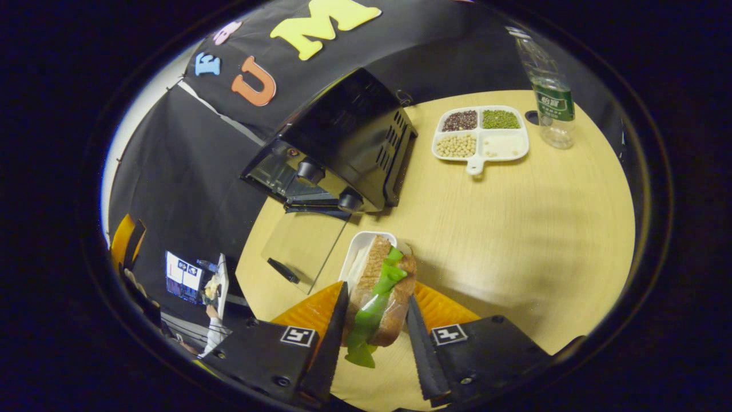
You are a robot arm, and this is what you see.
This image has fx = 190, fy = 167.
(1) If I'm looking through this camera, how far away is the oven at pixel <337, 149> (mm)? Roughly is fine. Spell it out.
Solution: one hundred ninety-eight millimetres
(2) Of pixel <460, 252> and pixel <438, 86>, which has the smaller depth?
Solution: pixel <460, 252>
(3) Judging from the image, how far is pixel <275, 198> from pixel <402, 129> (mm)? Roughly is fine. Spell it out.
Solution: three hundred sixty-three millimetres
(4) Point to a sandwich.
Solution: <380, 291>
